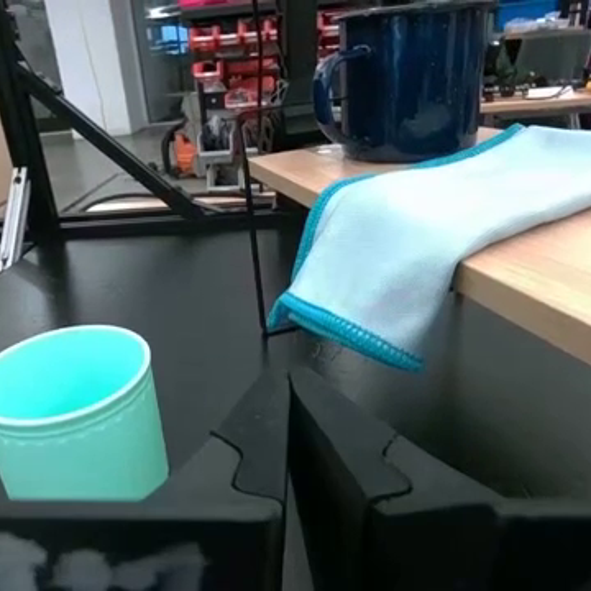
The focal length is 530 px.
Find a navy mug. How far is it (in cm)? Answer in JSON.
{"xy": [411, 58], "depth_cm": 30.8}
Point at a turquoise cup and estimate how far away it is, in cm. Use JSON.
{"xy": [63, 460], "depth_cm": 23.1}
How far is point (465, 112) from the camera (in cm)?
33.1
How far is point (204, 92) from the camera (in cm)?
225.6
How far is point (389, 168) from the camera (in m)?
0.336
